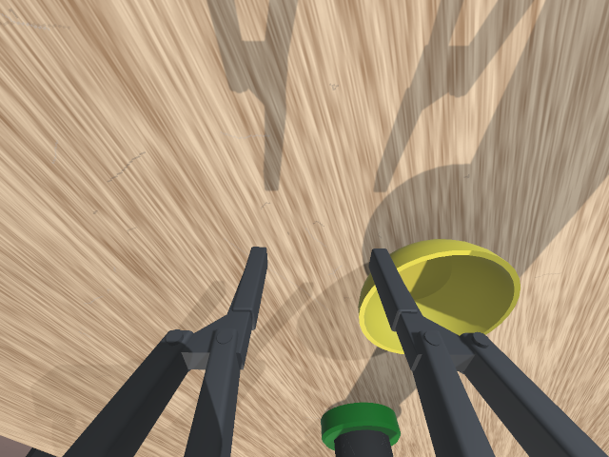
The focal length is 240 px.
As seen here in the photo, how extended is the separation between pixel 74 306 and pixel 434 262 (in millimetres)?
259

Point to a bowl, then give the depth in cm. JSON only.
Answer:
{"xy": [444, 289], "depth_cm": 16.6}

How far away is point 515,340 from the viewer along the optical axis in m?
0.207

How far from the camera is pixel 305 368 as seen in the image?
0.228m

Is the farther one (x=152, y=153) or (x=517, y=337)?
(x=517, y=337)

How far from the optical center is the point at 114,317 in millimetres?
186

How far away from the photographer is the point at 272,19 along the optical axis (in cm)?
9.3

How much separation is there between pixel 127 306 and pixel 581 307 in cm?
34.6

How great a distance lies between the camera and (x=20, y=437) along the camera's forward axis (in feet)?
1.015

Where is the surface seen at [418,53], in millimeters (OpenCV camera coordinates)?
(47, -72, 100)

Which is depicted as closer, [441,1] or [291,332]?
[441,1]

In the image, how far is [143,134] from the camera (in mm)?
115

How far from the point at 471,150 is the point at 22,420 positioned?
519 millimetres

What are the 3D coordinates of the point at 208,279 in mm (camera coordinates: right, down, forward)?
(-66, 35, 166)

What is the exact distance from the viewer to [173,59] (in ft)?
0.328

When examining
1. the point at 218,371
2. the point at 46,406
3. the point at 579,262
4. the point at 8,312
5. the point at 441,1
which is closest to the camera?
the point at 218,371

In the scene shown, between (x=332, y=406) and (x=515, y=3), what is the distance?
1.115 feet

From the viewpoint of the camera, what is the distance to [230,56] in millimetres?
100
